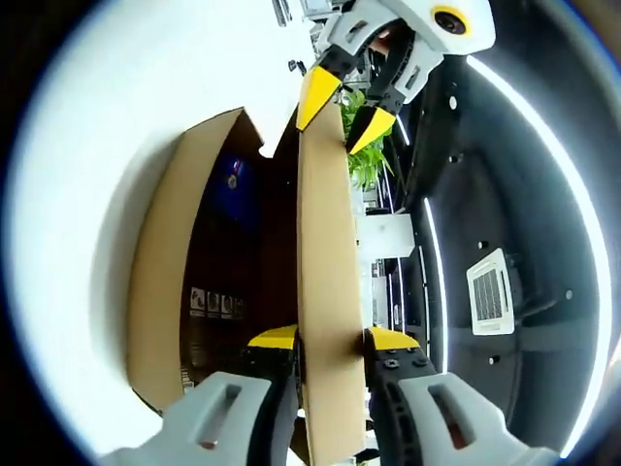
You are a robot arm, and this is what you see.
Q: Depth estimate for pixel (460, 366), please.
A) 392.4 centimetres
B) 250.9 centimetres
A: B
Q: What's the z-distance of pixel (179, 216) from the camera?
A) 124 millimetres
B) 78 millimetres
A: A
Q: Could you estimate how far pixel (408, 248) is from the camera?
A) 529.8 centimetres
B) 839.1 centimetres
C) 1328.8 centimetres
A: A
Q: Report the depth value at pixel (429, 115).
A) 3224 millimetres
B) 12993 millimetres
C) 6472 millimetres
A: A
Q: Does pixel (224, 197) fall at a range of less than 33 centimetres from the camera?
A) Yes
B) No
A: A
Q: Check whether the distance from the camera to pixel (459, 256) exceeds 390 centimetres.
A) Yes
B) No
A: B
